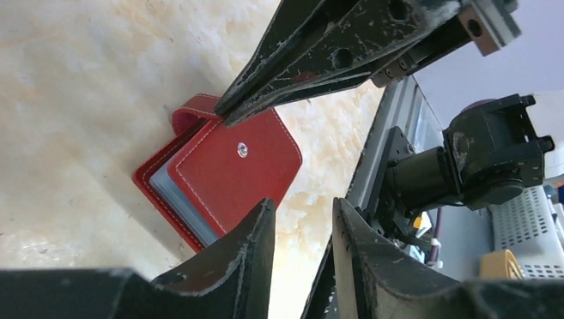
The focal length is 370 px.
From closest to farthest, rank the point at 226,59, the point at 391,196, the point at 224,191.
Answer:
the point at 224,191, the point at 226,59, the point at 391,196

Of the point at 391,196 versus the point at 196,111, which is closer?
the point at 196,111

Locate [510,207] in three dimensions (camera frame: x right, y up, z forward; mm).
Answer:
(446, -93, 696)

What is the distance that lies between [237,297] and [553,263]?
67.5cm

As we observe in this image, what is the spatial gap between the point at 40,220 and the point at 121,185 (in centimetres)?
3.8

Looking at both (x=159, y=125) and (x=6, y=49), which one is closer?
(x=6, y=49)

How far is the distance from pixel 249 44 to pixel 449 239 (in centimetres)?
38.3

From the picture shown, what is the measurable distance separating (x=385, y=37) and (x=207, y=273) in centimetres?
9.3

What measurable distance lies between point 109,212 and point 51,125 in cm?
4.5

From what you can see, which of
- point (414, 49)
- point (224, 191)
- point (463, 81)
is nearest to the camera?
point (414, 49)

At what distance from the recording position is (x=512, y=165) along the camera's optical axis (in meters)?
0.304

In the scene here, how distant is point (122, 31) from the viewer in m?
0.213

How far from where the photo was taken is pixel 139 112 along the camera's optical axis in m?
0.203

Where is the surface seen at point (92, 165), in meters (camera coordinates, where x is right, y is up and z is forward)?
(-0.087, -0.003, 0.175)

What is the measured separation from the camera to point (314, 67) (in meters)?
0.149

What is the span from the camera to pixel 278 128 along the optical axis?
0.805 feet

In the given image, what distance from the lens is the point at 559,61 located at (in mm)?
547

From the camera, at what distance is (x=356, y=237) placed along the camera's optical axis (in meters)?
0.099

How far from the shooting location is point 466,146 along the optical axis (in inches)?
13.05

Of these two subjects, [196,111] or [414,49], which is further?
[196,111]

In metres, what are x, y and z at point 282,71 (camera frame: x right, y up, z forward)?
(0.000, 0.038, 0.161)

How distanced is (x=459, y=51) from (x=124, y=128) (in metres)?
0.584

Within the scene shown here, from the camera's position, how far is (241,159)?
8.27 inches
